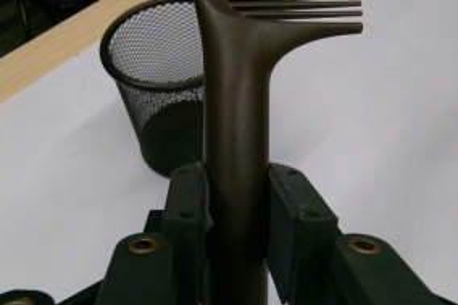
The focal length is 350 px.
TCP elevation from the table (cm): 13.2
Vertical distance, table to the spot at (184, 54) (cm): 5.7
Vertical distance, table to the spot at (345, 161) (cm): 0.0
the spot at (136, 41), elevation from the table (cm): 8.0
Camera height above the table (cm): 23.0
